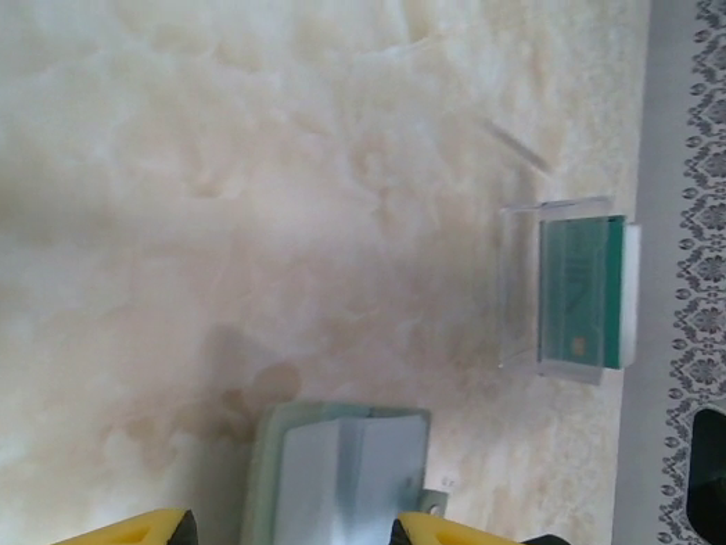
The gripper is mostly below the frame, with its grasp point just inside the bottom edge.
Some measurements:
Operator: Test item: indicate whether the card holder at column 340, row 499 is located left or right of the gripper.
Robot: For alignment with the card holder at column 340, row 499, the direction of travel is right.
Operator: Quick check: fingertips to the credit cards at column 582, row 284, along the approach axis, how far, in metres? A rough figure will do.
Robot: Only counting the approach direction, the credit cards at column 582, row 284 is forward of the fingertip plane by 0.24 metres.
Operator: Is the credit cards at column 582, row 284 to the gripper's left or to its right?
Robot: In this image, the credit cards at column 582, row 284 sits on the gripper's right.
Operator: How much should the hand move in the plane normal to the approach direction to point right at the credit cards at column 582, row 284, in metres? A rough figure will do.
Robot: To center the credit cards at column 582, row 284 on the tool axis, the gripper moves 0.18 metres right and 0.04 metres down.
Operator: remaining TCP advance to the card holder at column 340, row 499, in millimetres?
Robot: The approach depth from the fingertips to the card holder at column 340, row 499 is about 96 millimetres.
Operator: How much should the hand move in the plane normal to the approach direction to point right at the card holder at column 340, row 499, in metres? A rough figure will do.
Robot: The sideways and vertical offset from the gripper's axis to the card holder at column 340, row 499 is 0.02 metres right and 0.08 metres down.
